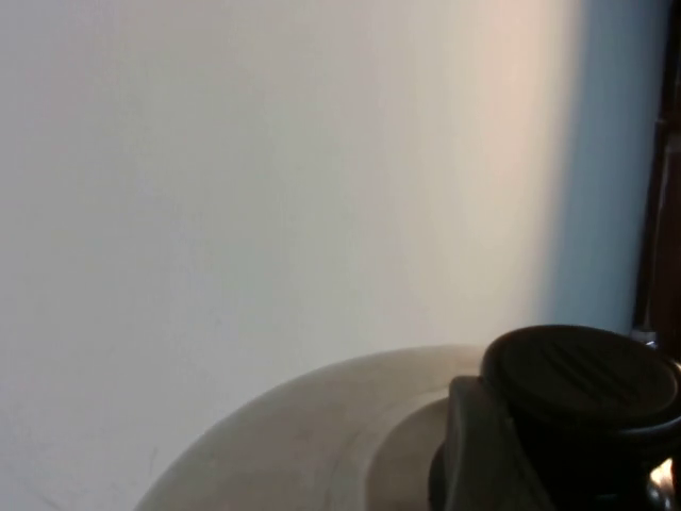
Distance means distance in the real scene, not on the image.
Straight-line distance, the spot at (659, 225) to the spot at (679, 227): 0.13 m.
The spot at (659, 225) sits 3.08 m from the camera.
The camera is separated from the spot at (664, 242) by 3.03 m.
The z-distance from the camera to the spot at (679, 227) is 3.13 m.
